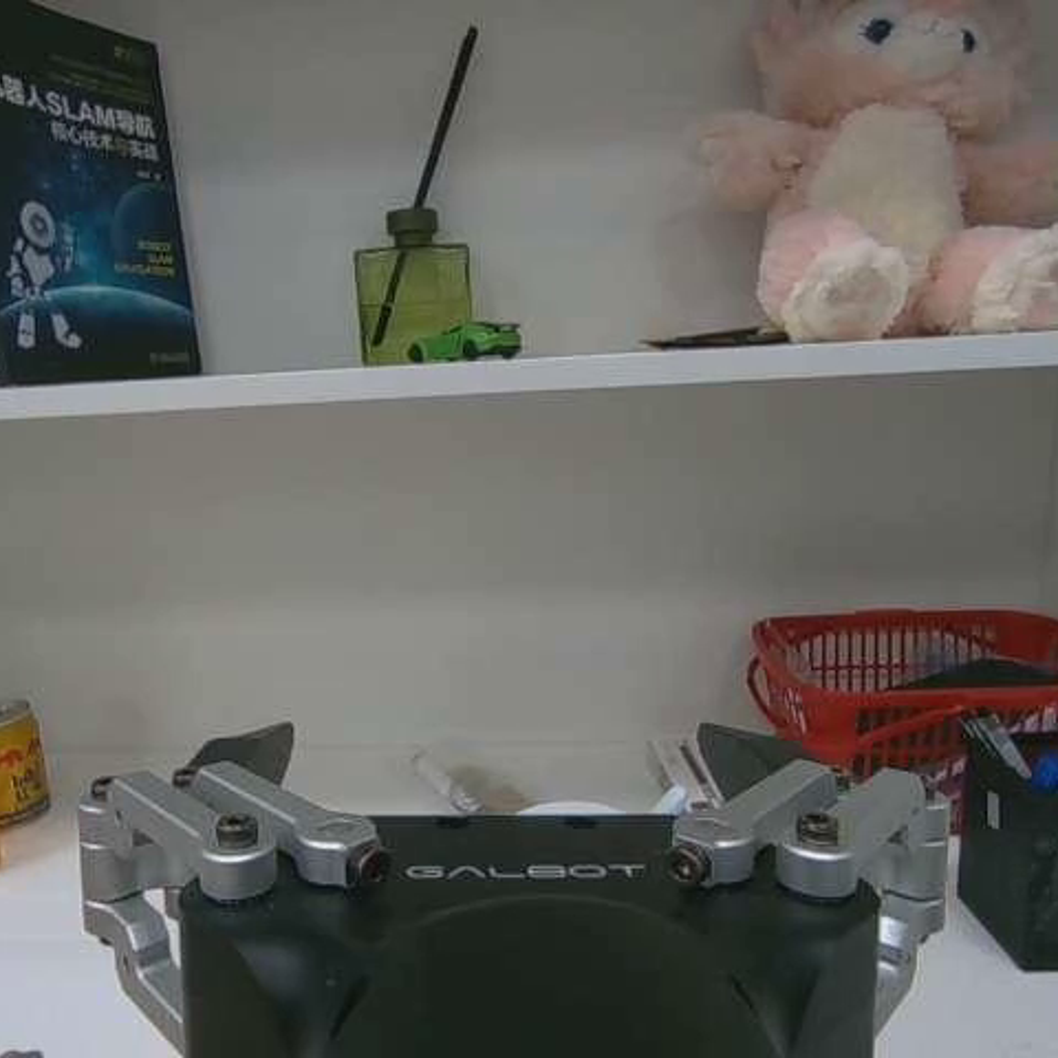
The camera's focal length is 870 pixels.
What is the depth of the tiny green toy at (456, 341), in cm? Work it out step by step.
Actual size ≈ 6.7 cm
Opposite edges: (410, 344), (522, 337)
Size in the image = √((522 - 410)² + (344 - 337)²) = 112 px
Depth = focal length × actual size / size in the image = 870 × 6.7 / 112 = 52.0 cm
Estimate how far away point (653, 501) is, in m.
0.699
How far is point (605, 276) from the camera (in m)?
0.664
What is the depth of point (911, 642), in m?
0.703
